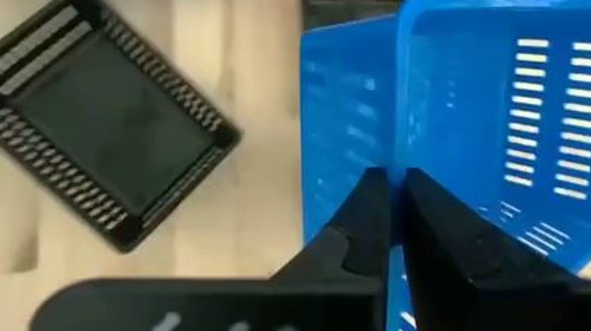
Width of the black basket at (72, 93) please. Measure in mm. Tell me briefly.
Roughly 152mm.
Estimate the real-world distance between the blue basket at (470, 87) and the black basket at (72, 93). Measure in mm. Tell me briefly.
Just about 294mm.
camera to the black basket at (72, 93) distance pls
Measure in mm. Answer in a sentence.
It's roughly 336mm from the lens.
